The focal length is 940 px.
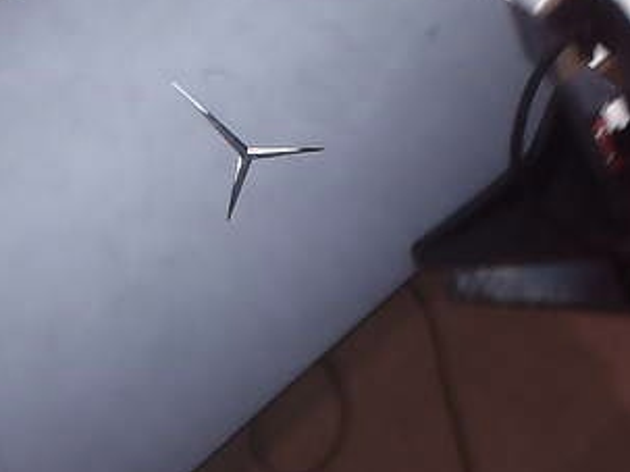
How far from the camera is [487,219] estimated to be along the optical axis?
1.253ft

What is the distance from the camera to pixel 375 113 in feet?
1.553

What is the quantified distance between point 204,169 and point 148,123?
0.121 ft

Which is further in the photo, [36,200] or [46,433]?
[36,200]

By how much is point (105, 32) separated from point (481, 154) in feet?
0.655

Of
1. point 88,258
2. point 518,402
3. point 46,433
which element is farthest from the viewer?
point 518,402

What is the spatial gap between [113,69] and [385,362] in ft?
2.707

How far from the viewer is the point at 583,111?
34.3 cm

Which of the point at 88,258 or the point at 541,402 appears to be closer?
the point at 88,258

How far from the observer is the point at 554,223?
367mm

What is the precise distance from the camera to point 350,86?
0.479 metres

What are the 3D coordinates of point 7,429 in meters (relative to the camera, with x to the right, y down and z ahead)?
(-0.121, 0.076, 0.371)

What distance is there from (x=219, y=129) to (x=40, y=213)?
0.094m

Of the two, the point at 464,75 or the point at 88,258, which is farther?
the point at 464,75

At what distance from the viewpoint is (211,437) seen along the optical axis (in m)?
0.382

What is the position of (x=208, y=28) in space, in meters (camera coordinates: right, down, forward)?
(-0.055, -0.108, 0.484)

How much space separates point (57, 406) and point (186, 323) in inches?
2.46

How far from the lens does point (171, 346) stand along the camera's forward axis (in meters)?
0.398

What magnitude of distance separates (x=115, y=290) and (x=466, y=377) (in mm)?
887

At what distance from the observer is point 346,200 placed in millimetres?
446

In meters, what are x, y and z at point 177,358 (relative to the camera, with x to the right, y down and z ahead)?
(-0.058, 0.051, 0.396)

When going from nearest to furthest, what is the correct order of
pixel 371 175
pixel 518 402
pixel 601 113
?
1. pixel 601 113
2. pixel 371 175
3. pixel 518 402

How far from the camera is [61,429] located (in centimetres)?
37.5
